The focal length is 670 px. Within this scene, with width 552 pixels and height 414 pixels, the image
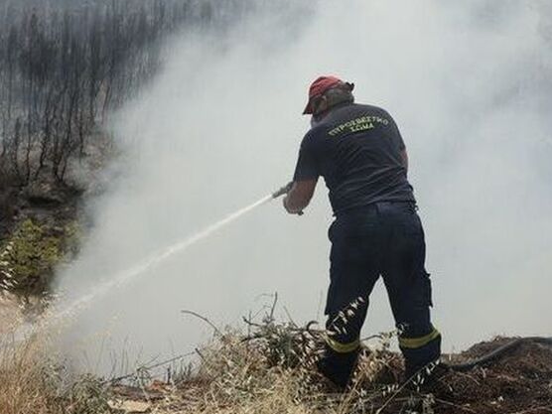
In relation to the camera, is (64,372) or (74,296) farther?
(74,296)

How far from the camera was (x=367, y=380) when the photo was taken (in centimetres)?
339

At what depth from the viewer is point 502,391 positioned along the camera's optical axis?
135 inches

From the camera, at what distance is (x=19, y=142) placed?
14.9m

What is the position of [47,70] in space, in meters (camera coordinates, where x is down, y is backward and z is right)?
(-3.47, -17.40, -5.80)

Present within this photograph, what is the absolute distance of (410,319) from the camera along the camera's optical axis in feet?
10.3

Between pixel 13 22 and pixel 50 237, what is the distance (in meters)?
9.02

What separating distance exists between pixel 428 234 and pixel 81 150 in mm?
7751

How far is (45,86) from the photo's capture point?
55.6ft

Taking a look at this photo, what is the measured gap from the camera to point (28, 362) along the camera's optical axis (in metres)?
2.50

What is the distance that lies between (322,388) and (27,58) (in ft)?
53.7

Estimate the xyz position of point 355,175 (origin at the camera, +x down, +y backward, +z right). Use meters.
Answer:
(-0.16, -3.28, 0.40)

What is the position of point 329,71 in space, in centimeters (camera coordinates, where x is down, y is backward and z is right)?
(-295, -1450, 116)

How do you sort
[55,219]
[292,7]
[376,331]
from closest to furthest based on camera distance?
1. [376,331]
2. [55,219]
3. [292,7]

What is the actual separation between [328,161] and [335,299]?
2.26 ft

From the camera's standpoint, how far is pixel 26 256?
39.9 ft

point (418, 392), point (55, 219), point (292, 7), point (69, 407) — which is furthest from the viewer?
point (292, 7)

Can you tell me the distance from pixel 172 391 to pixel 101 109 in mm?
14670

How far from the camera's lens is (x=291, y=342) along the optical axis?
10.7 ft

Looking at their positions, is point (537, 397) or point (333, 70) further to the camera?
point (333, 70)

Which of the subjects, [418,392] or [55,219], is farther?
[55,219]

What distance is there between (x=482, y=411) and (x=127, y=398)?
163 cm

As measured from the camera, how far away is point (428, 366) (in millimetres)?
3124
